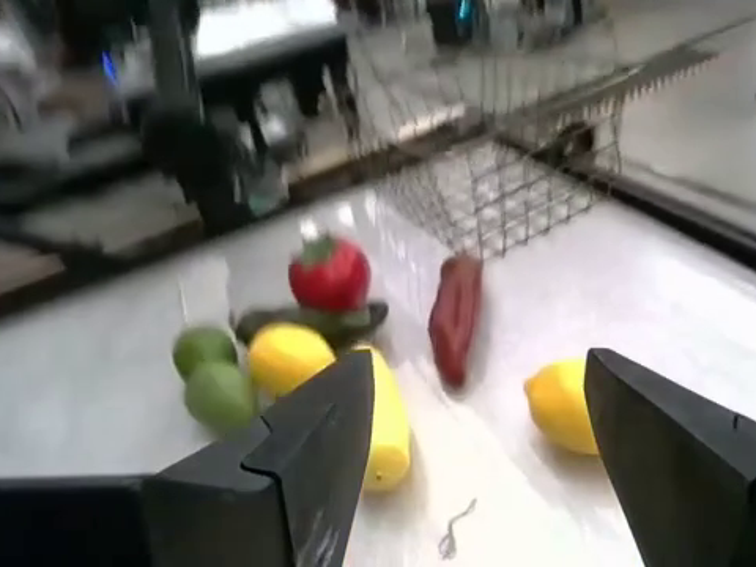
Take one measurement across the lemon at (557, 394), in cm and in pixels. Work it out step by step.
True span: about 4.7 cm
Edge pixels: (553, 363), (565, 449)
Span in pixels = sqrt((565 - 553)^2 + (449 - 363)^2) = 87 px
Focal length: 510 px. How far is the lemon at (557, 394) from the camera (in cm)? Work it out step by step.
Distance = focal length * true span / span in pixels = 510 * 4.7 / 87 = 27.6 cm
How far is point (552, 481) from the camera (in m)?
0.29
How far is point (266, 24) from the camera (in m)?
0.91
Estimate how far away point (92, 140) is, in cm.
90.7
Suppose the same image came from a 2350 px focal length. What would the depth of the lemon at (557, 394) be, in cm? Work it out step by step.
Distance = focal length * true span / span in pixels = 2350 * 4.7 / 87 = 127.0 cm
